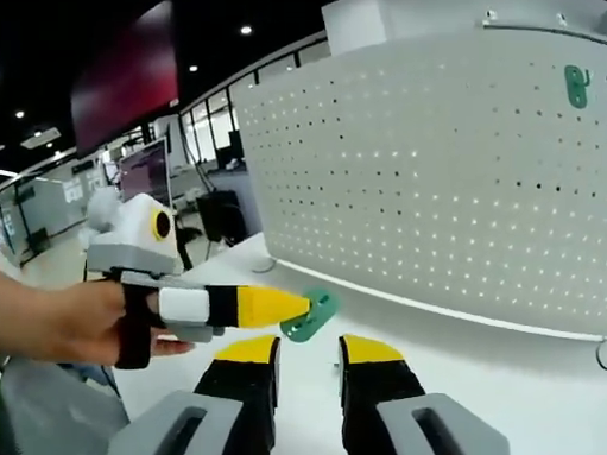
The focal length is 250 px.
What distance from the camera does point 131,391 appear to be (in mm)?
251

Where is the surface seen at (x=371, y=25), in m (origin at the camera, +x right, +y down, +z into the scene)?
(0.681, -2.060, 1.880)

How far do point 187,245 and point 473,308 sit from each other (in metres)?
3.13

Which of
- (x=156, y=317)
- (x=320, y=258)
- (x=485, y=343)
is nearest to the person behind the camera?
(x=156, y=317)

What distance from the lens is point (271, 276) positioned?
0.52m

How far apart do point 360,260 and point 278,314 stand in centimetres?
26.7

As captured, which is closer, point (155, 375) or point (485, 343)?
point (485, 343)

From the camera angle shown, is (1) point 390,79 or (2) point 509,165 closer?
(2) point 509,165

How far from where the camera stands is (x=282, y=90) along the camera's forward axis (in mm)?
359

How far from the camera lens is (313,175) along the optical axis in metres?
0.39

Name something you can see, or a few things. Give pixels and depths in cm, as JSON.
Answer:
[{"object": "large white pegboard", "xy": [460, 188], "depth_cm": 24.4}, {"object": "green plate", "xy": [313, 314], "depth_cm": 16.2}]

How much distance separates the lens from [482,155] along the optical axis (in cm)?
21.0

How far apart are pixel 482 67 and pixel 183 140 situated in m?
6.33

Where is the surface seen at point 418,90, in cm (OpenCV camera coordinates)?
(12.8, -15.2, 22.9)

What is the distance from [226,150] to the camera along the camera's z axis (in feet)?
9.20

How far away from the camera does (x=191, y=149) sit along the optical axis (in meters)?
5.42

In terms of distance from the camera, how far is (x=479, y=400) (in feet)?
0.57

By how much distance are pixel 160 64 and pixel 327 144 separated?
527 mm
